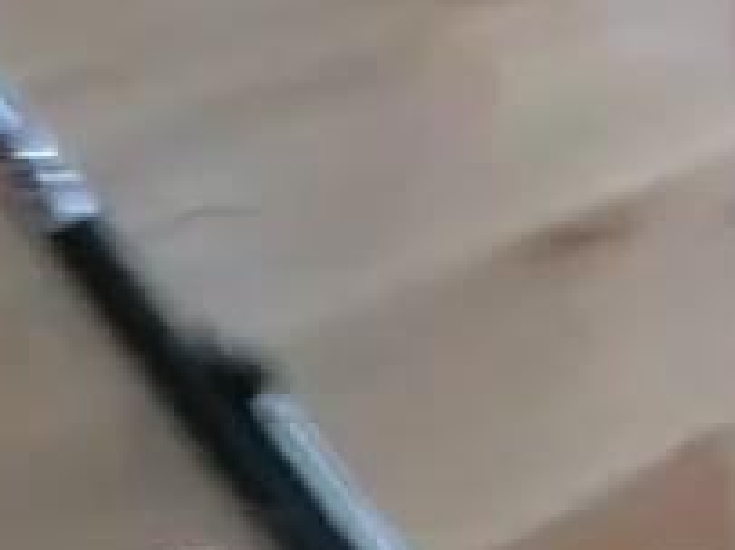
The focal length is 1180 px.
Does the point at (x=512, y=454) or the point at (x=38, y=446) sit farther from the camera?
point at (x=512, y=454)

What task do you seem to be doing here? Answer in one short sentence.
It may involve handling the long, thin black and silver object, but the view is too blurry to be sure.

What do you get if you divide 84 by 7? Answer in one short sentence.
84 divided by 7 is 12.

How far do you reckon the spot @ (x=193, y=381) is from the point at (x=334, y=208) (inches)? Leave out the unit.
1.2

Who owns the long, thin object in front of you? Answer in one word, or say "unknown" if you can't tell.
Unknown

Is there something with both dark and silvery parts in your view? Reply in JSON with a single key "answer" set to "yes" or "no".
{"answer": "yes"}

